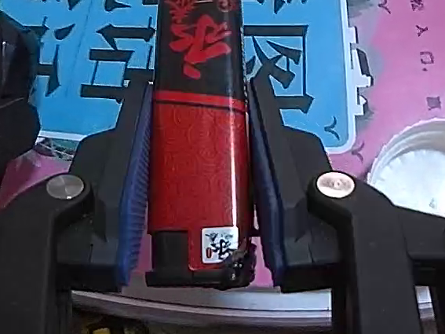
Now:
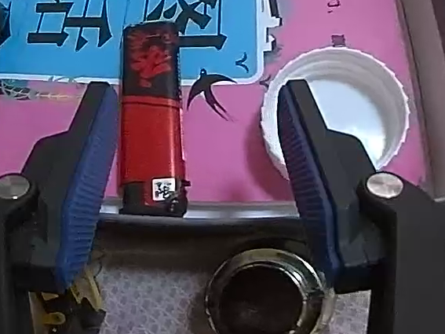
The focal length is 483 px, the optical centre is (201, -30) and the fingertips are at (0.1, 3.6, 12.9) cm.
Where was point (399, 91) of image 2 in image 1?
out of view
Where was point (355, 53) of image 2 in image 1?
out of view
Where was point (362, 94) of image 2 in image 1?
out of view
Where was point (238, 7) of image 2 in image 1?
[324, 62]
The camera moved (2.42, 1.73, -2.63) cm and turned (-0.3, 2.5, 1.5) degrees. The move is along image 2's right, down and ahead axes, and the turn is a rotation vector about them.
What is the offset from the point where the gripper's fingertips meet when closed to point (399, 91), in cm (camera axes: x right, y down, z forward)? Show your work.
Match in image 1: out of view, so can't triangulate
Depth ≈ 15.0 cm
Right of the camera ≈ 6.7 cm
Down from the camera ≈ 4.1 cm
From the fingertips = (right, down, depth) - fingertips = (6.7, 4.1, 15.0) - (0.1, 3.6, 12.9) = (6.6, 0.5, 2.1) cm
Would closing now pinch that exact spot? no
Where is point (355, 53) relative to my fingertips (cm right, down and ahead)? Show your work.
Match in image 1: out of view, so can't triangulate
Depth ≈ 16.2 cm
Right of the camera ≈ 5.4 cm
Down from the camera ≈ 2.9 cm
From the fingertips = (right, down, depth) - fingertips = (5.4, 2.9, 16.2) - (0.1, 3.6, 12.9) = (5.3, -0.7, 3.3) cm
Would closing now pinch that exact spot? no
